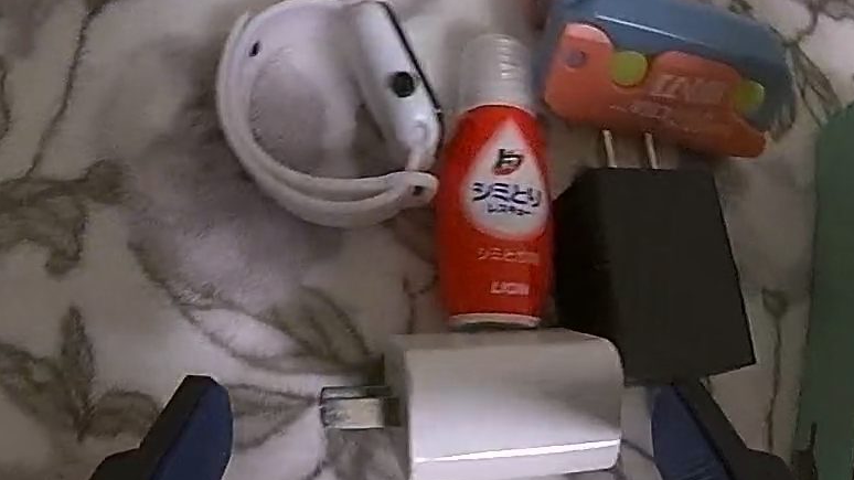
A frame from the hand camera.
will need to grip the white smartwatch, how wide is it 0.048 metres
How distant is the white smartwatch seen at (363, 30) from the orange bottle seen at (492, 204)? 0.050 metres
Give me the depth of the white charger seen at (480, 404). 0.121 metres
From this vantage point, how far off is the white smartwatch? 0.151 metres
